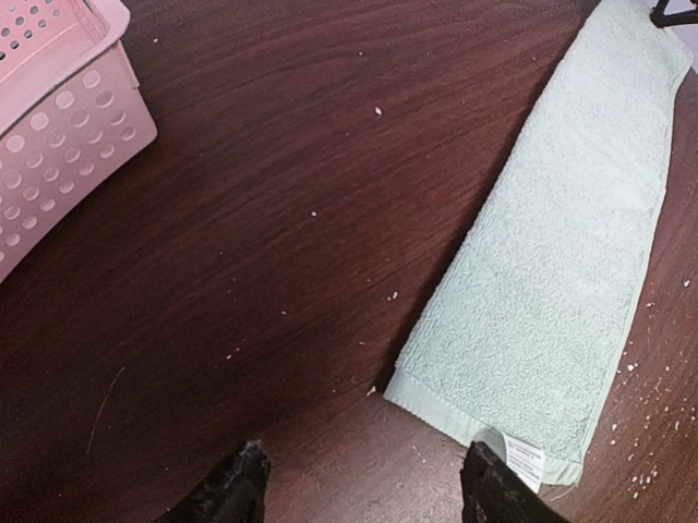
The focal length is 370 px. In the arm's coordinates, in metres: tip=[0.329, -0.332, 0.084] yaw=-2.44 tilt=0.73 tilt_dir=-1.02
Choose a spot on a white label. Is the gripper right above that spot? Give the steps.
White label: at (525, 458)
Where the gripper would land: (341, 429)
Error right in the image ≈ 0.089 m
Error up in the image ≈ -0.019 m
Image right, in the arm's axes = (cos(yaw), sin(yaw)) = (cos(-2.44), sin(-2.44)) = (-0.764, -0.645)
Image up, in the arm's axes = (-sin(yaw), cos(yaw)) = (0.645, -0.764)
Move = error right × image right + error up × image up = 0.089 × (-0.764, -0.645) + (-0.019) × (0.645, -0.764) = (-0.080, -0.043) m
New position = tip + move = (0.329, -0.332) + (-0.080, -0.043) = (0.249, -0.375) m
Distance to move = √((-0.080)² + (-0.043)²) = 0.091 m
Lined up (within 0.02 m)? 0.091 ≥ 0.02, so no
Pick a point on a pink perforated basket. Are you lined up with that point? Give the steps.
Pink perforated basket: at (76, 119)
Where the gripper would land: (341, 429)
Error right in the image ≈ -0.131 m
Error up in the image ≈ 0.127 m
Image right, in the arm's axes = (cos(yaw), sin(yaw)) = (cos(-2.44), sin(-2.44)) = (-0.764, -0.645)
Image up, in the arm's axes = (-sin(yaw), cos(yaw)) = (0.645, -0.764)
Move = error right × image right + error up × image up = -0.131 × (-0.764, -0.645) + 0.127 × (0.645, -0.764) = (0.182, -0.013) m
New position = tip + move = (0.329, -0.332) + (0.182, -0.013) = (0.511, -0.345) m
Distance to move = √(0.182² + (-0.013)²) = 0.182 m
Lined up (within 0.02 m)? 0.182 ≥ 0.02, so no
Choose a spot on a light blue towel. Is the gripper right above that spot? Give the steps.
Light blue towel: at (513, 351)
Where the gripper would land: (341, 429)
Error right in the image ≈ 0.088 m
Error up in the image ≈ 0.036 m
Image right, in the arm's axes = (cos(yaw), sin(yaw)) = (cos(-2.44), sin(-2.44)) = (-0.764, -0.645)
Image up, in the arm's axes = (-sin(yaw), cos(yaw)) = (0.645, -0.764)
Move = error right × image right + error up × image up = 0.088 × (-0.764, -0.645) + 0.036 × (0.645, -0.764) = (-0.044, -0.084) m
New position = tip + move = (0.329, -0.332) + (-0.044, -0.084) = (0.285, -0.416) m
Distance to move = √((-0.044)² + (-0.084)²) = 0.095 m
Lined up (within 0.02 m)? 0.095 ≥ 0.02, so no
